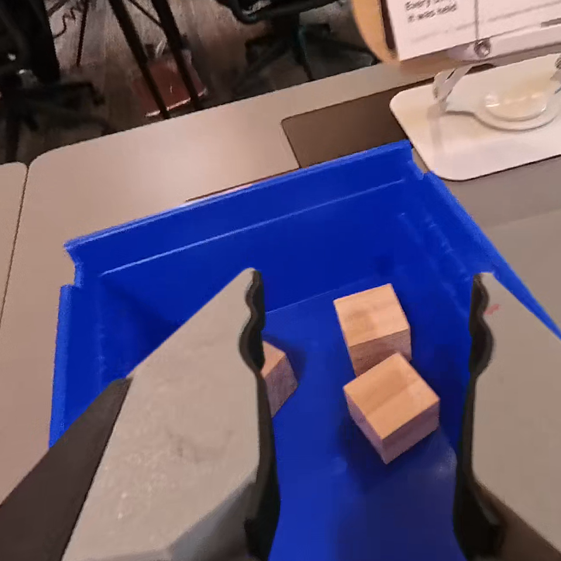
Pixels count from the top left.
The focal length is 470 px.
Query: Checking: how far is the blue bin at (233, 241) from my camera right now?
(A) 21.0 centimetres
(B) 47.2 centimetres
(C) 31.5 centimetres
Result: (C) 31.5 centimetres
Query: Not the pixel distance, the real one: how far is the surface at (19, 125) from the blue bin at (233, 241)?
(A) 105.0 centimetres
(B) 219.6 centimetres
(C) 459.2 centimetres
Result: (B) 219.6 centimetres
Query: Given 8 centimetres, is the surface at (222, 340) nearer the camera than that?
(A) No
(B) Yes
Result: (A) No
